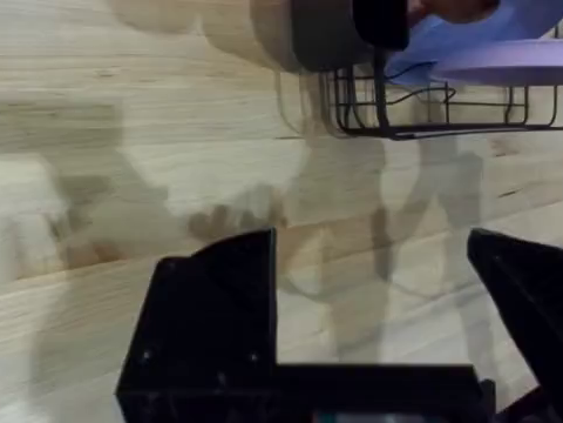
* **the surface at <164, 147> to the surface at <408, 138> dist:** 231 millimeters
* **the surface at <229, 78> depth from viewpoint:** 397 millimeters
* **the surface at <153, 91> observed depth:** 359 millimeters
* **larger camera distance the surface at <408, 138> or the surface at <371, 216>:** the surface at <371, 216>
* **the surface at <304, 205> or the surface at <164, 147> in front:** the surface at <164, 147>
